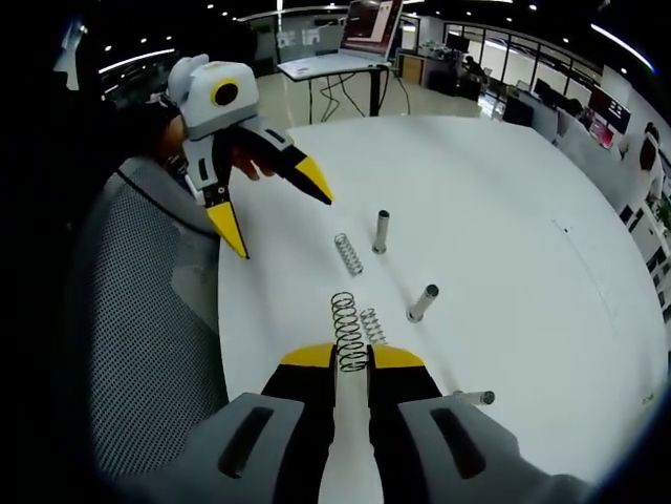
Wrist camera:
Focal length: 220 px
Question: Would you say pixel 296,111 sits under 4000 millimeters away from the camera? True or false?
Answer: true

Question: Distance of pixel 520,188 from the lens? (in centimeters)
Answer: 34.7 centimeters

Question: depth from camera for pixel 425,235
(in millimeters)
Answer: 273 millimeters

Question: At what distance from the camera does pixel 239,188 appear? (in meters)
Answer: 0.350 meters

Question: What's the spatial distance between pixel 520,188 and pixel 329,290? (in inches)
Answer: 17.3 inches

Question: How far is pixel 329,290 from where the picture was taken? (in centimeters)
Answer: 23.1 centimeters

